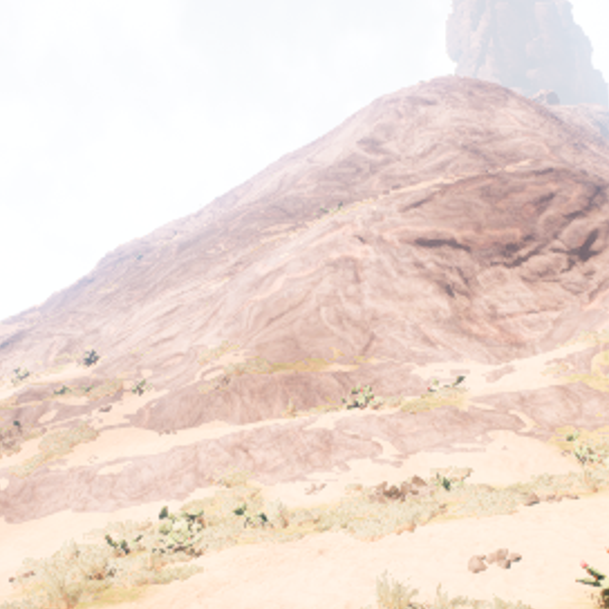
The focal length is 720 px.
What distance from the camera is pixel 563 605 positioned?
5.03 meters

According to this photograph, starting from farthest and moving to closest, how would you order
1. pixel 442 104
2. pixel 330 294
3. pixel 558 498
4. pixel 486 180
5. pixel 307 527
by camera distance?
pixel 442 104, pixel 486 180, pixel 330 294, pixel 307 527, pixel 558 498

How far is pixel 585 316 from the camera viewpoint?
22.6m

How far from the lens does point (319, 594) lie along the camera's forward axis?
255 inches

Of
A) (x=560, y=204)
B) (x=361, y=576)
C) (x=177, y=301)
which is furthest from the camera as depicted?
(x=177, y=301)

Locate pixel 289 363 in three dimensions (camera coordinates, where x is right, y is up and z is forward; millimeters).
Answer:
(-430, -1805, 20593)

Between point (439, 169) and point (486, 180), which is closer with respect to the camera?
point (486, 180)

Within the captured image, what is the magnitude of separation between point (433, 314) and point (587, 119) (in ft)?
190

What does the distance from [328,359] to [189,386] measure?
407 centimetres

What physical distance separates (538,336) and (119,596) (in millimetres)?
18018

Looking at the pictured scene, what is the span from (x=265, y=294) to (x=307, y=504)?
1292 centimetres

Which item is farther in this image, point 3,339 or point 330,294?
point 3,339

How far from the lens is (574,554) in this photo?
21.9 ft

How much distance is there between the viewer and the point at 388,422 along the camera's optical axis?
1560cm

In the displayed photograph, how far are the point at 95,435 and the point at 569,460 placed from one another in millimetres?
12007

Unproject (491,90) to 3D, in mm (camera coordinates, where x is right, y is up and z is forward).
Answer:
(11698, 13003, 48084)

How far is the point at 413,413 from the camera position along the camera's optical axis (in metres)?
15.8

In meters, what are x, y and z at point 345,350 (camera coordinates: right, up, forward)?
(1.20, -1.46, 21.12)

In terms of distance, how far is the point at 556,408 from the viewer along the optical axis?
15.2 metres

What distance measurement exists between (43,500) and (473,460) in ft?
31.5

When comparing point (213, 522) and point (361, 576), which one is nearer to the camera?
point (361, 576)

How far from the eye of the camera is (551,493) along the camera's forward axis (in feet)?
35.1

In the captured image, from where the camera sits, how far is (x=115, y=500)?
15.1 meters
